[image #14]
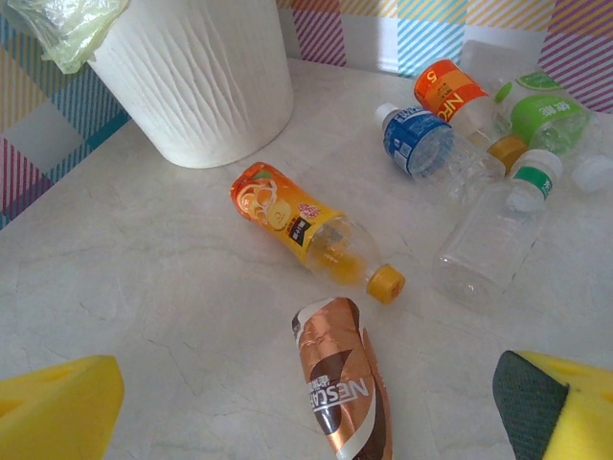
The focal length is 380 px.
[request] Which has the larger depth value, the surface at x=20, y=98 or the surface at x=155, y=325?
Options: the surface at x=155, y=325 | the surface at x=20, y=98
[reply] the surface at x=20, y=98
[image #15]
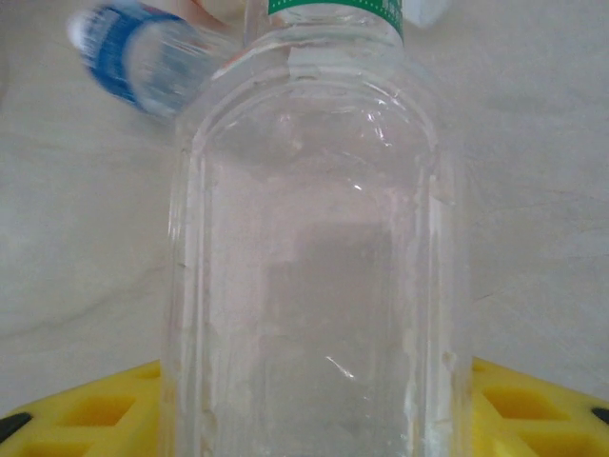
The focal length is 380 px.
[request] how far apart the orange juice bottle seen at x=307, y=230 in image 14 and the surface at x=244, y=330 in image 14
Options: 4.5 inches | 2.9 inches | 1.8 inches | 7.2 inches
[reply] 4.5 inches
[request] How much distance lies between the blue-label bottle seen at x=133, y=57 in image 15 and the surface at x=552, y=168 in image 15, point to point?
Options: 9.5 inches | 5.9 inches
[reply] 9.5 inches
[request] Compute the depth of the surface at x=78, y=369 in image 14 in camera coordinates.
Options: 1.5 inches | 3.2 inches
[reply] 3.2 inches
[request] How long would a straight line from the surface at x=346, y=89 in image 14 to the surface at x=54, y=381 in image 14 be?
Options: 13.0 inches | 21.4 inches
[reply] 21.4 inches
